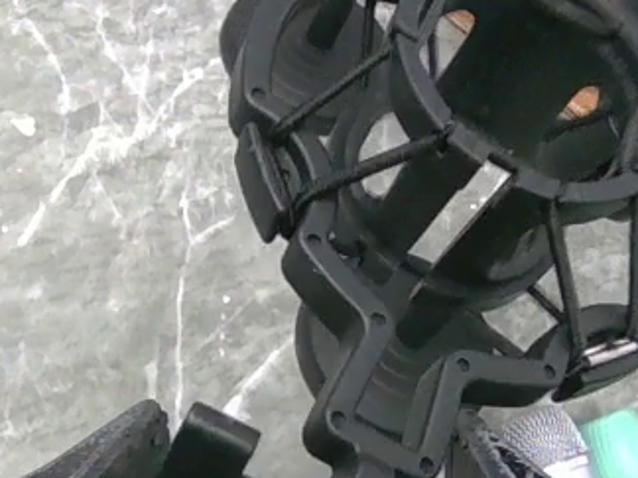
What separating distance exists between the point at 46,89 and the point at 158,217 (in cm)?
9.2

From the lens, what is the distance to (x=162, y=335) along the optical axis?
1.353ft

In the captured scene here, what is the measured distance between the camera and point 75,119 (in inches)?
18.00

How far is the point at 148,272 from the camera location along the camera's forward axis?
0.43 meters

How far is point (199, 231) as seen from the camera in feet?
1.47

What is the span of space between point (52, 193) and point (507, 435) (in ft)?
0.84

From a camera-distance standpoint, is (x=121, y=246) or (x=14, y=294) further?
(x=121, y=246)

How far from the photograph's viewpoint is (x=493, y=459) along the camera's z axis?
0.367ft

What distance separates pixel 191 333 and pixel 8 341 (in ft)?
0.28

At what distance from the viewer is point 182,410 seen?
0.40 meters

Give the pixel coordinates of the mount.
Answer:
(473, 140)

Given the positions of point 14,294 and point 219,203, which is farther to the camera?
point 219,203

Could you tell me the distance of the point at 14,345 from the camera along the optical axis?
0.39 meters

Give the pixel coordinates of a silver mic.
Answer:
(544,441)

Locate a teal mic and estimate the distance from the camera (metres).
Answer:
(637,465), 0.417 metres

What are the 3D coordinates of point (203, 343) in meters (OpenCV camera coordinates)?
(-0.056, 0.052, 0.418)

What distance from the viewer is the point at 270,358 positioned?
0.42 m

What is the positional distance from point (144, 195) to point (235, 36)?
0.12m

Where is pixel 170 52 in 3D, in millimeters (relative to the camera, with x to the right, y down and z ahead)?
(-84, -106, 501)
